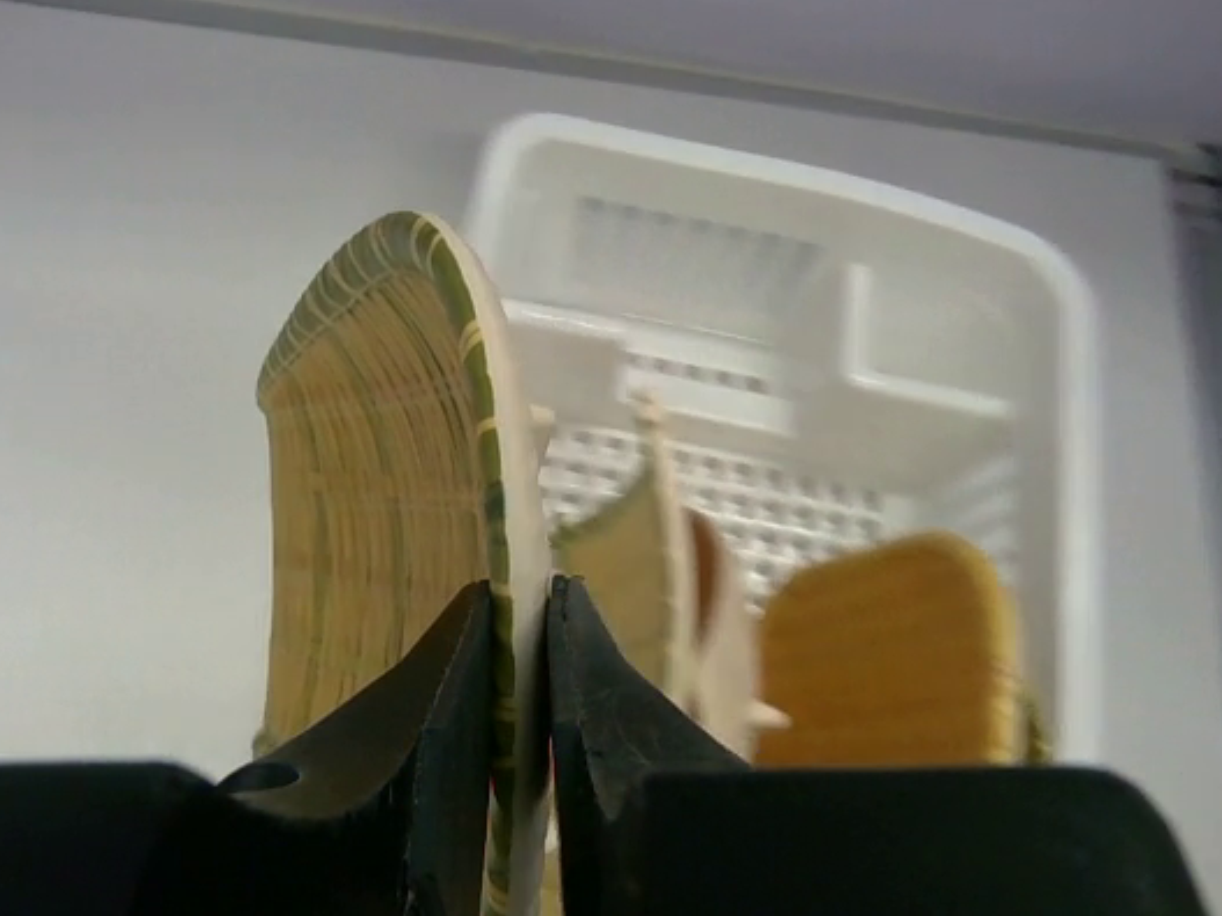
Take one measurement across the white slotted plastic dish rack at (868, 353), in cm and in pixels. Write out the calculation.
Physical span ≈ 32.5 cm
Edges: (466, 224), (1096, 519)
Span in pixels = √((1096 − 466)² + (519 − 224)²) = 696 px
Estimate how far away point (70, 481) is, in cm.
53.4
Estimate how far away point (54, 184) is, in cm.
59.6
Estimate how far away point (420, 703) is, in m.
0.093
